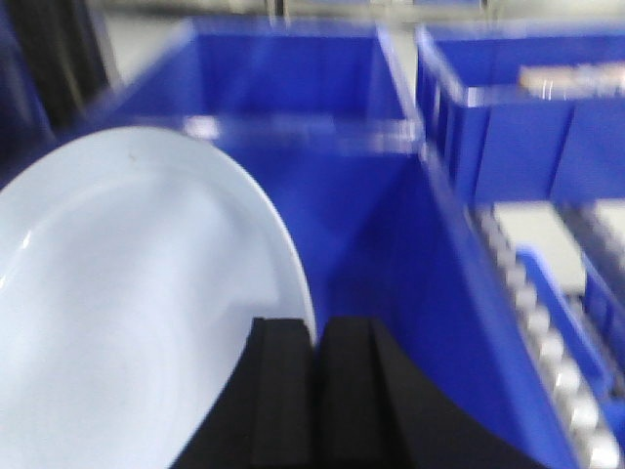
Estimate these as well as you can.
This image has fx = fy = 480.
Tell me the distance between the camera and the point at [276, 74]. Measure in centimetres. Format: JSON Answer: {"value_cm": 86.2}
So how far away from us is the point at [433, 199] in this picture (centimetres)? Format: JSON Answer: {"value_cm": 38.0}
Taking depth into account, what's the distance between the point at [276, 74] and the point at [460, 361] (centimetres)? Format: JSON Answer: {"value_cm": 67.8}
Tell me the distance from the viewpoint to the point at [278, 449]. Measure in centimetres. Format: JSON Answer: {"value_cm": 7.4}
